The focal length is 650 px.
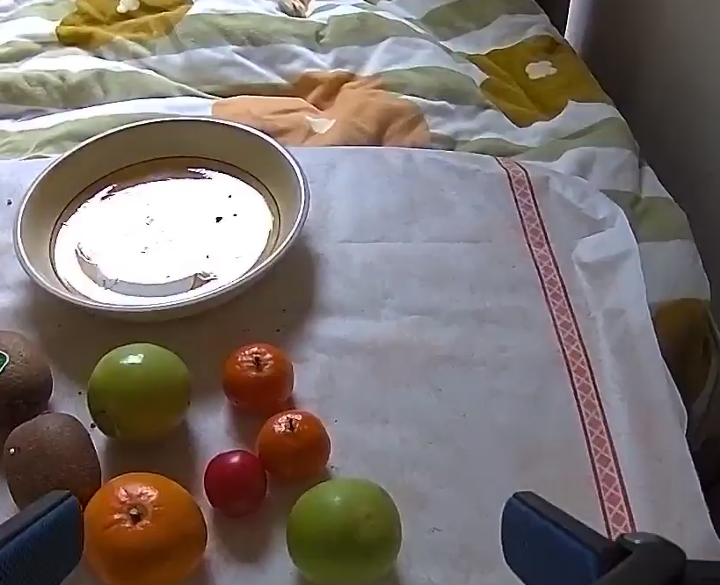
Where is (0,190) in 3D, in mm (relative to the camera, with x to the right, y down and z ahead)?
(-289, -89, 473)

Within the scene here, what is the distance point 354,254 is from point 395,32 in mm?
647

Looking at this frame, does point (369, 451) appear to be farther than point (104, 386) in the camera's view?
Yes

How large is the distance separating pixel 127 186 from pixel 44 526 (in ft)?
1.324

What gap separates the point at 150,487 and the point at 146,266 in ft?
0.592

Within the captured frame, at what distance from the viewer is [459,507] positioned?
0.328 m

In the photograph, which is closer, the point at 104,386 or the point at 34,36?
the point at 104,386

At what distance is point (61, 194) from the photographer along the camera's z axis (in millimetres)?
446

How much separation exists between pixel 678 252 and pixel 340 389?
0.512 meters

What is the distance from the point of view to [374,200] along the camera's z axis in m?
0.484

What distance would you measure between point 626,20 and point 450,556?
48.71 inches

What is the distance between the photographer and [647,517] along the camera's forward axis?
12.55 inches

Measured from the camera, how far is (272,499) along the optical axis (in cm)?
32.2

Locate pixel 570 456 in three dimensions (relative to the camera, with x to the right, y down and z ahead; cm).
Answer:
(12.1, 9.1, 35.2)

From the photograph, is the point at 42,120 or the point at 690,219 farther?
the point at 690,219

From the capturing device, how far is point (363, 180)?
0.500 m

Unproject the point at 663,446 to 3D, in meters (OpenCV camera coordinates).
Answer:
(0.164, 0.078, 0.317)

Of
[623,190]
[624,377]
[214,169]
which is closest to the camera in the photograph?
[624,377]

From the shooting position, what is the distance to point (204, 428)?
347 millimetres

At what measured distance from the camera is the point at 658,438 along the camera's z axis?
32.3cm

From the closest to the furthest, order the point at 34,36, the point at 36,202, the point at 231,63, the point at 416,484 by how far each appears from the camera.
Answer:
the point at 416,484, the point at 36,202, the point at 231,63, the point at 34,36

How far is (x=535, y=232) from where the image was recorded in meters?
0.476

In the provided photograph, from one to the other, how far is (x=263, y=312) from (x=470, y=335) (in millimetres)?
130
